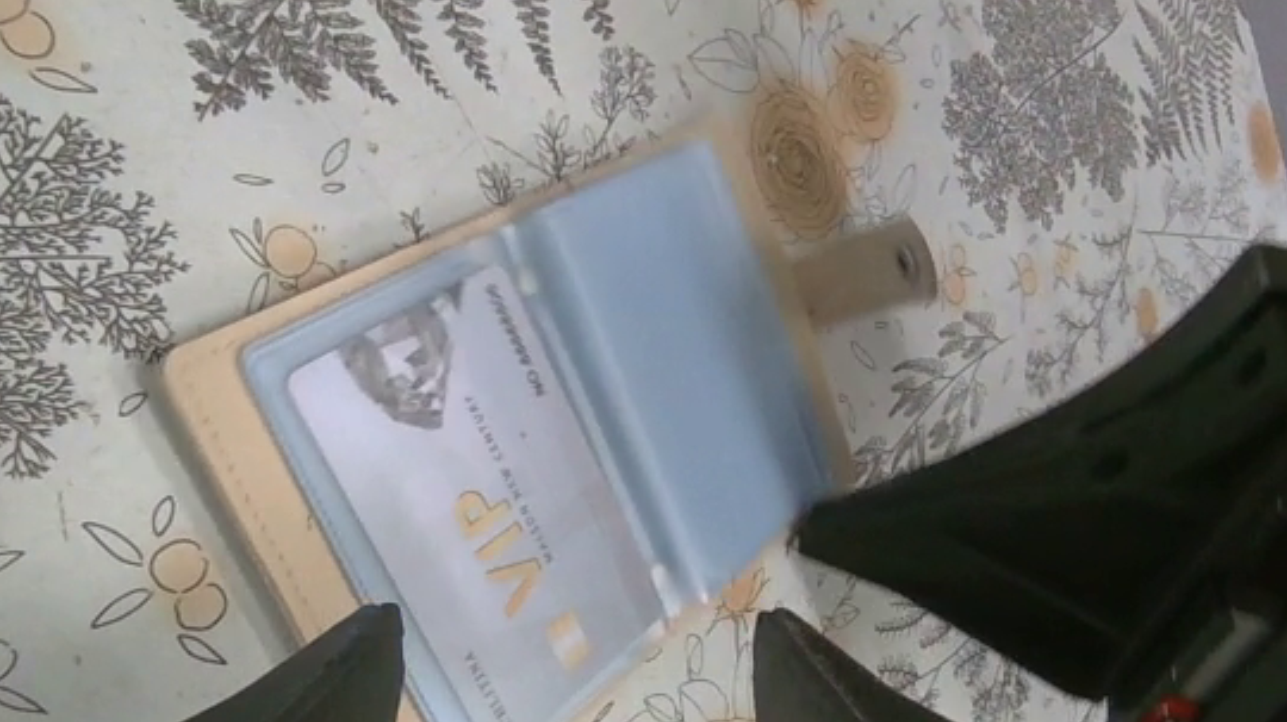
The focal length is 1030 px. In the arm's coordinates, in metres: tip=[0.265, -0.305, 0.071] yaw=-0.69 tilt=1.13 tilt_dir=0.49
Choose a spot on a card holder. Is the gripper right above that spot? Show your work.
Card holder: at (556, 232)
Going straight down, the gripper lands at: (378, 621)
Gap right in the image ≈ 0.035 m
Gap up in the image ≈ 0.083 m
Image right, in the arm's axes = (cos(yaw), sin(yaw)) = (cos(-0.69), sin(-0.69)) = (0.771, -0.637)
Image up, in the arm's axes = (-sin(yaw), cos(yaw)) = (0.637, 0.771)
Move = gap right × image right + gap up × image up = 0.035 × (0.771, -0.637) + 0.083 × (0.637, 0.771) = (0.080, 0.042) m
Goal = tip + move = (0.265, -0.305) + (0.080, 0.042) = (0.345, -0.263) m
Distance to move = √(0.080² + 0.042²) = 0.090 m
Lined up (within 0.02 m)? 0.090 ≥ 0.02, so no
